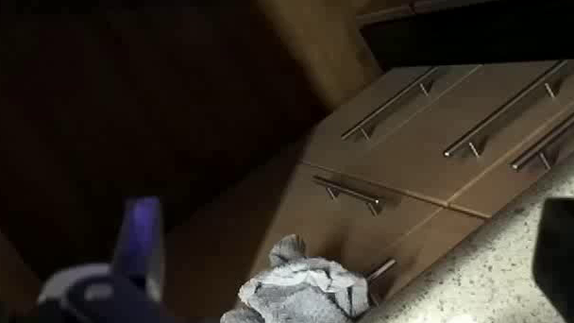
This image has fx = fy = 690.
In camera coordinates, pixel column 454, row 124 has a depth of 1.03 metres.
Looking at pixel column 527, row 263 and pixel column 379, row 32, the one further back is pixel column 379, row 32.
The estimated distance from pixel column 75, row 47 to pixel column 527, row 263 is 0.94 metres.
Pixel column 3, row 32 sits 1.24 metres from the camera.
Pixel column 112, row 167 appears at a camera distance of 1.33 metres.
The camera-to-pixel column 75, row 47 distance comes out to 1.29 metres.
